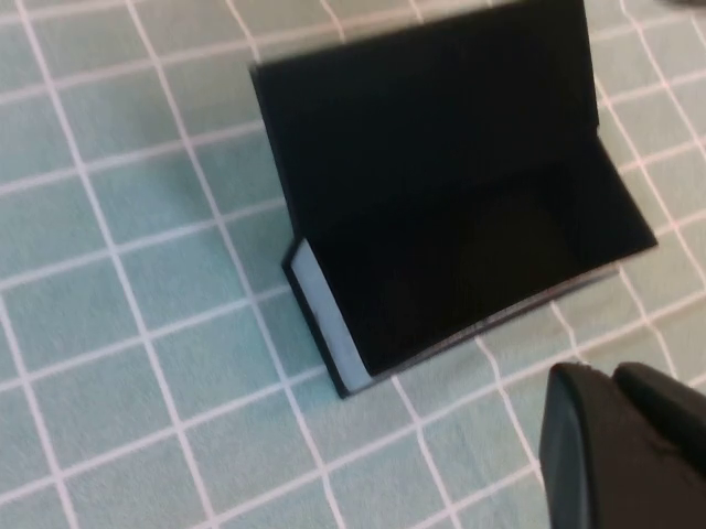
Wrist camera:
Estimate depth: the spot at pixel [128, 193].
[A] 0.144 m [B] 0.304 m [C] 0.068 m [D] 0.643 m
B
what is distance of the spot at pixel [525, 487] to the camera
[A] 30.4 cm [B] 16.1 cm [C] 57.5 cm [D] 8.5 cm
A
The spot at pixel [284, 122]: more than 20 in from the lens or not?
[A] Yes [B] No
B
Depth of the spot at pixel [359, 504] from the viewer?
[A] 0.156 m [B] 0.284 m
B
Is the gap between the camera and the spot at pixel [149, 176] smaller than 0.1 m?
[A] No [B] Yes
A
